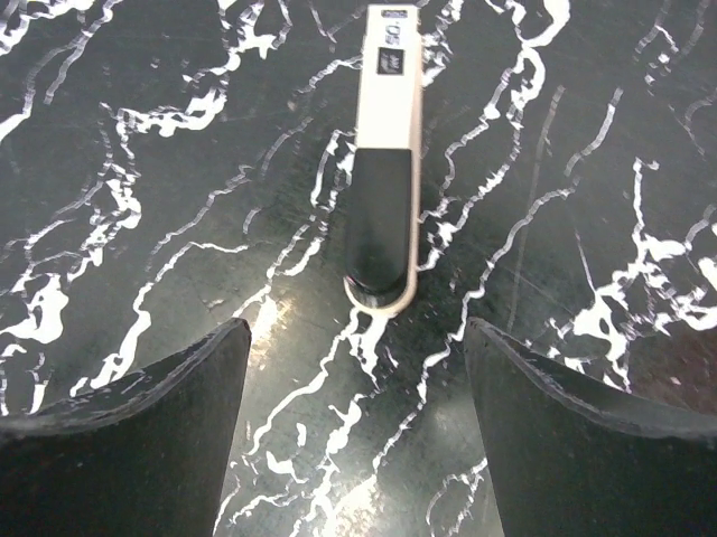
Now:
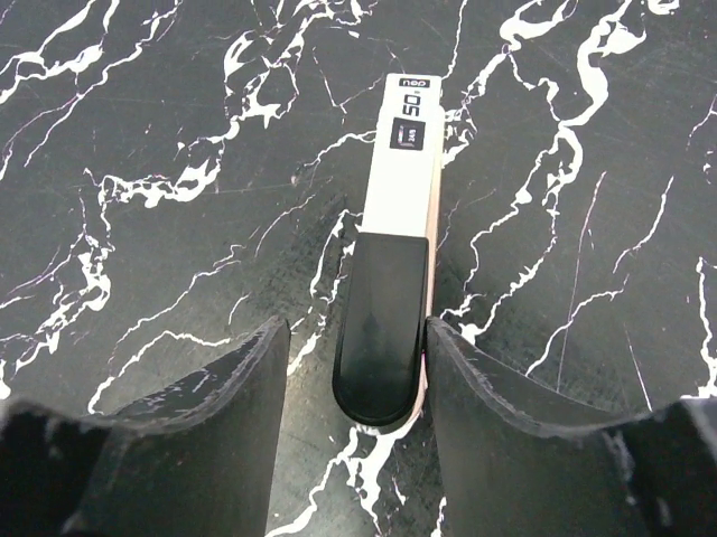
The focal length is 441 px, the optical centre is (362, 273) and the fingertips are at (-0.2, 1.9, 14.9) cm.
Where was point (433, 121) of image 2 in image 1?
[412, 48]
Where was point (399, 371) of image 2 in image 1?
[393, 254]
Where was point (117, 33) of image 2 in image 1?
out of view
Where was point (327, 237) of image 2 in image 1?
[324, 155]
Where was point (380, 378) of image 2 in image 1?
[378, 258]
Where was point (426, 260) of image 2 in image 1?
[411, 168]
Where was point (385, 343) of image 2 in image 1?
[381, 232]
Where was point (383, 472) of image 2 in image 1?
[379, 344]
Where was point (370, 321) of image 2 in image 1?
[369, 216]
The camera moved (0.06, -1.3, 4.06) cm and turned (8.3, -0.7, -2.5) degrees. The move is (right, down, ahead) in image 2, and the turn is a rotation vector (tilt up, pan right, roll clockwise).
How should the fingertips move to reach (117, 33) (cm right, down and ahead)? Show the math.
Same point in image 1: out of view, so can't triangulate
Depth ≈ 24.9 cm
Right of the camera ≈ -14.1 cm
Down from the camera ≈ -13.8 cm
From the fingertips = (right, down, depth) - fingertips = (-14.1, -13.8, 24.9) - (-0.2, 1.9, 14.9) = (-13.9, -15.7, 10.0) cm
Would the fingertips close on that exact spot? no
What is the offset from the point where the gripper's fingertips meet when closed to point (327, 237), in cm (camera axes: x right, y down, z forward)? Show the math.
Same point in image 1: (324, 155)
Lens distortion: small
With the camera's turn undone = (324, 155) rotated by (-8.3, 0.7, 2.5) degrees = (334, 220)
Disparity in y = 220 - 237 = -17 px
Pixels from centre = 220 - 273 = -53 px
Depth = (focal length * move down - pixels from centre * move ahead) / disparity = (441 * (-1.3) - (-53) * 4.06) / (-17) = (-573.3 - (-215.18)) / (-17) = -358.12 / (-17) = 21.1 cm
Right of the camera = (x - centre x) * depth / focal length = (327 - 362) * 21.1 / 441 = -1.7 cm
Down from the camera = (y - centre y) * depth / focal length = (237 - 273) * 21.1 / 441 = -1.7 cm
From the fingertips = (right, down, depth) - fingertips = (-1.7, -1.7, 21.1) - (-0.2, 1.9, 14.9) = (-1.5, -3.6, 6.2) cm
Would the fingertips close on that exact spot? no
